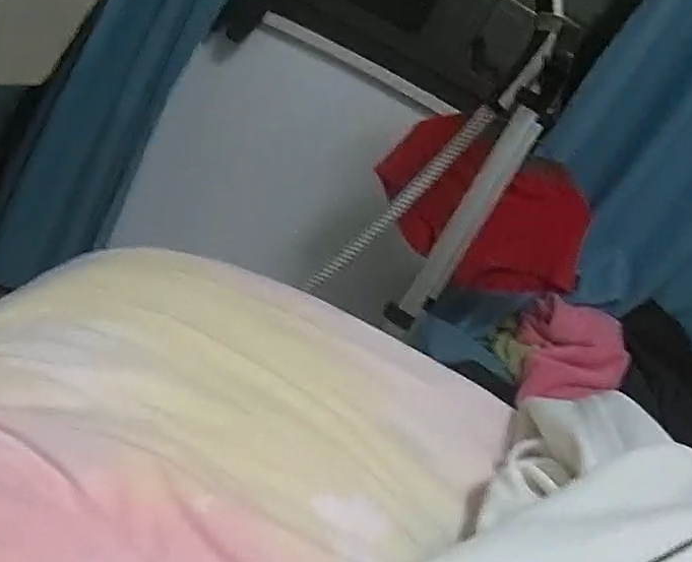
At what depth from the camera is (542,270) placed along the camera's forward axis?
1.55 m

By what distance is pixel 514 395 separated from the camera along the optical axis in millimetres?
1551

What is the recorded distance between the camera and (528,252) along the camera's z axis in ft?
5.07

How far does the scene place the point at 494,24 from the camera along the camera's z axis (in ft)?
6.27

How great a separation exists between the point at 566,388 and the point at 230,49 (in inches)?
46.38

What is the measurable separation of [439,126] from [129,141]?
31.88 inches

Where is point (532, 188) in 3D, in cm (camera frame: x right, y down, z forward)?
(37.6, -19.8, 152.8)

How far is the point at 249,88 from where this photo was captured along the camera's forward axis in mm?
1960

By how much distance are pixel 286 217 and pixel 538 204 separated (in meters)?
0.73

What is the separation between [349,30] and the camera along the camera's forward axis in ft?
6.28

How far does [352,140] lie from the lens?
1.96 meters

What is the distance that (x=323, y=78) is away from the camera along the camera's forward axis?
1.94m

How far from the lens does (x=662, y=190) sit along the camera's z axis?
5.944 feet

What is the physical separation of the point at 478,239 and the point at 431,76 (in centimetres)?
56.2

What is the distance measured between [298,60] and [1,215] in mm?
868

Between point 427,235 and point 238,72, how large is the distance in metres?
0.73

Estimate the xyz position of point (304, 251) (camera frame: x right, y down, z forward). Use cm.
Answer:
(-10.8, -7.8, 202.9)

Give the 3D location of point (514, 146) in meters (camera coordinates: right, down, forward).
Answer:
(0.285, -0.236, 1.281)
